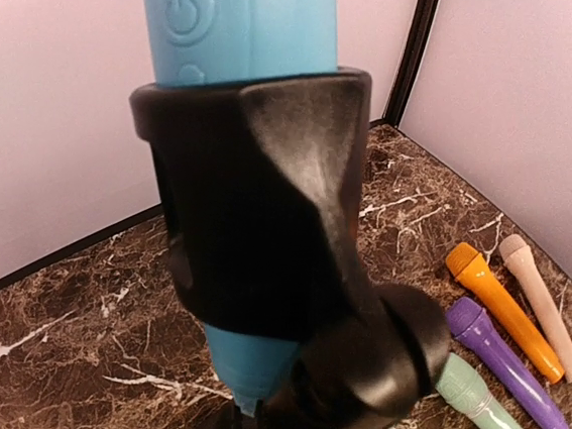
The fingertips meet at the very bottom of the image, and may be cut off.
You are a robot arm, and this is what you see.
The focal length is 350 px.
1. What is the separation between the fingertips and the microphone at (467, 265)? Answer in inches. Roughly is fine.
15 inches.
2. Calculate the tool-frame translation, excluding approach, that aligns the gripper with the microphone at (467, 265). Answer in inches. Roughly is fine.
Right: 11 inches, then down: 4 inches.
